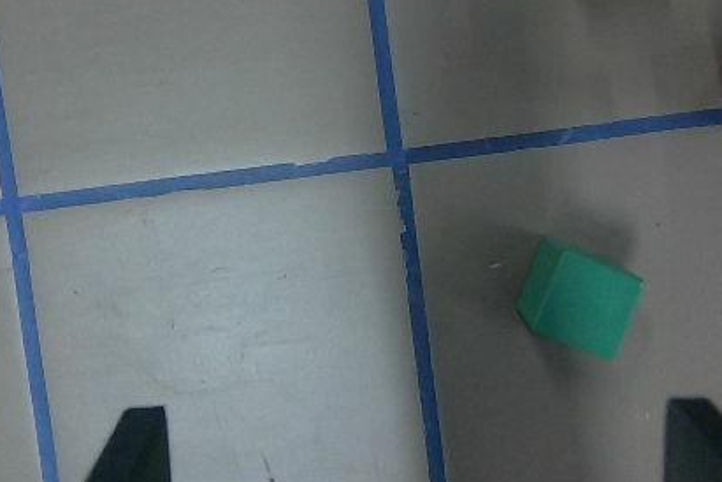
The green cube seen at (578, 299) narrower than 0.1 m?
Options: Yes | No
Yes

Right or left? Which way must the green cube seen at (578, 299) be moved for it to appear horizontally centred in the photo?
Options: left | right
left

